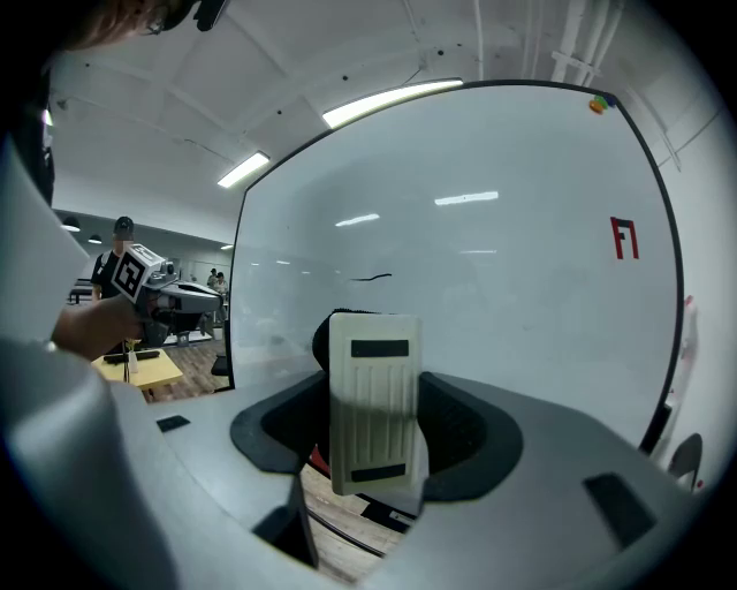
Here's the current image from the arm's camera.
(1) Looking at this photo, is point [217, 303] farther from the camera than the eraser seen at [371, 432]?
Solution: yes
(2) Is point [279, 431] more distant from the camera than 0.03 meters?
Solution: yes
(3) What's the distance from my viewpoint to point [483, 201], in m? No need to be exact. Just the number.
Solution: 0.20
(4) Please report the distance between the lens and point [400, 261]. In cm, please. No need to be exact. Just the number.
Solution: 26
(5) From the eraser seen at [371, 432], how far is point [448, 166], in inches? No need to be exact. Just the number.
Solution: 13
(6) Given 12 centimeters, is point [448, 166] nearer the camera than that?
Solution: no
